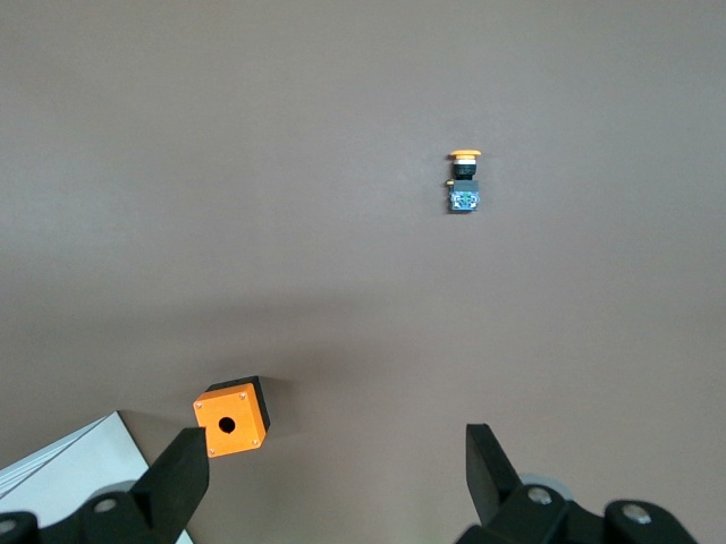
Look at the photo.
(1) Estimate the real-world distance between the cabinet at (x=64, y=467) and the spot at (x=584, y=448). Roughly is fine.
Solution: about 26in
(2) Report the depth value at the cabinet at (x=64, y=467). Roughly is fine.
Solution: about 20in
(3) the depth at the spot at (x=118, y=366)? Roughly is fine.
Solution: about 24in
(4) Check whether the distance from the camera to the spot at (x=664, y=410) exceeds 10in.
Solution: yes
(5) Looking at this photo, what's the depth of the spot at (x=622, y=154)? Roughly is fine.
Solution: about 23in
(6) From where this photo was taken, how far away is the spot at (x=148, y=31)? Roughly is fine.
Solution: about 22in
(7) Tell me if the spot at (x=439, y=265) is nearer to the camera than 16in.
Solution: no
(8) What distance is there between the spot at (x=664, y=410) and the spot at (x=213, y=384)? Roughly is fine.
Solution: about 25in
